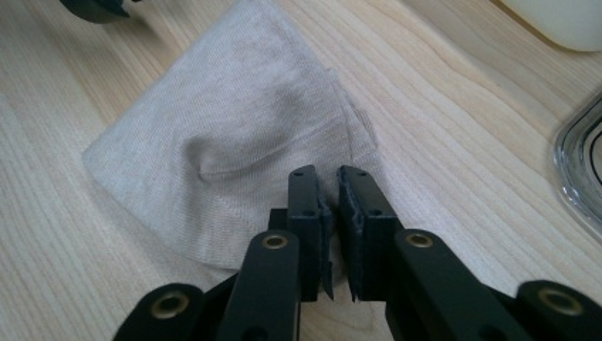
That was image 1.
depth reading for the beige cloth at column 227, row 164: 104 millimetres
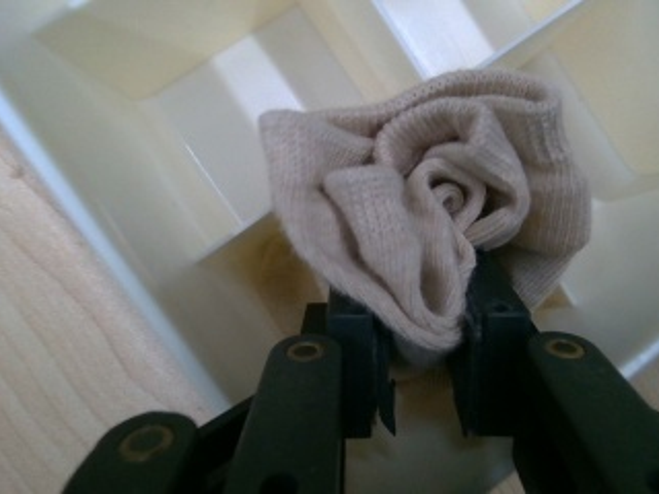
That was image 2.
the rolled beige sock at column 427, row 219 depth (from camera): 78 millimetres
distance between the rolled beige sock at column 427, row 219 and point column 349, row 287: 18 millimetres
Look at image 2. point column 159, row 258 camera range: 84 millimetres
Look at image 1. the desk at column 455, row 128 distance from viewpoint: 139 millimetres
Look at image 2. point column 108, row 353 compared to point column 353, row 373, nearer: Point column 353, row 373
